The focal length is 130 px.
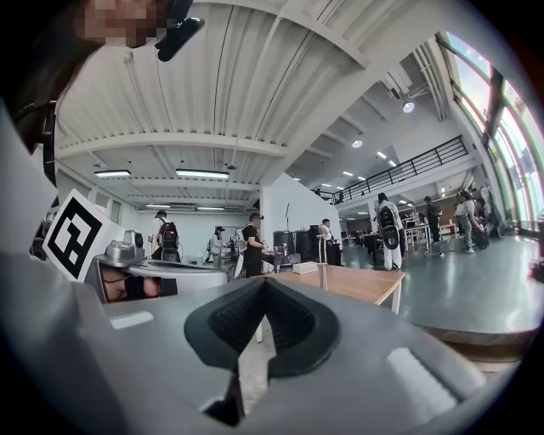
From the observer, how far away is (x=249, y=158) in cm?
275.7

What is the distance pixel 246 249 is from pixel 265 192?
2004 mm

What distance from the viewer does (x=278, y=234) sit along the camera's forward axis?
380.8 centimetres

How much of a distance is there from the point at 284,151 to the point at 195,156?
1944 mm

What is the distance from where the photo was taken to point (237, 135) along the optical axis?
77.96 inches

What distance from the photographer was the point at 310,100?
1.408 m

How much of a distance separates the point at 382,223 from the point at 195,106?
3.798 meters

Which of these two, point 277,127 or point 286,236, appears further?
point 286,236

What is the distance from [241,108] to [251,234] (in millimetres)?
2052

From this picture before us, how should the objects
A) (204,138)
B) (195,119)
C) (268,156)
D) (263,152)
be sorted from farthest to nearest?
1. (268,156)
2. (263,152)
3. (204,138)
4. (195,119)

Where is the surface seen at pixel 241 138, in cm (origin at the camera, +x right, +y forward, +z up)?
(-51.8, 210.6, 141.7)

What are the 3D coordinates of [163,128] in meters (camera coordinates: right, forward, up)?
(-1.799, 1.541, 1.472)

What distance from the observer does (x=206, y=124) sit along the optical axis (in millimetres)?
1704

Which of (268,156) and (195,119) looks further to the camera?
(268,156)

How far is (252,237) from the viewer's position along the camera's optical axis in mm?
2294

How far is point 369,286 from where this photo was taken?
0.700 metres

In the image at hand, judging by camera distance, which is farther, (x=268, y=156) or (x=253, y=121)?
(x=268, y=156)

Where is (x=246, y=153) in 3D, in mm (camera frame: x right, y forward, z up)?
(-519, 2578, 1343)

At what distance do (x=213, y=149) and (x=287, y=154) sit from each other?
1.512 metres

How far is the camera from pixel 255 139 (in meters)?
2.183

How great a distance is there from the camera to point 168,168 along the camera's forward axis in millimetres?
2703

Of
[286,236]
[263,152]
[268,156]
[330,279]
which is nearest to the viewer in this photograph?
[330,279]

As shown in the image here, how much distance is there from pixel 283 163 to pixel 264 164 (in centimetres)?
60.9
